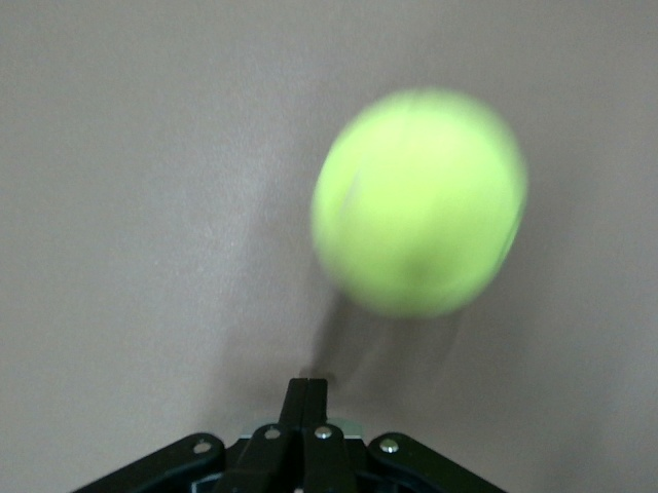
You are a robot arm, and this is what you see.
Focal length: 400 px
<question>At what distance from the camera does the ball at (x=419, y=202) appear? (in m)</question>
<answer>~0.152 m</answer>
<question>How much distance separates the camera from the surface at (x=280, y=108)? (in m)</question>
<answer>~0.156 m</answer>
<question>What's the depth to the surface at (x=511, y=147)? (in m)</question>
<answer>~0.156 m</answer>
<question>depth from camera for the surface at (x=187, y=221)
(in m)</question>
<answer>~0.158 m</answer>
<question>From the viewpoint of this shot, is the surface at (x=538, y=275) under 0.095 m away?</question>
<answer>No</answer>
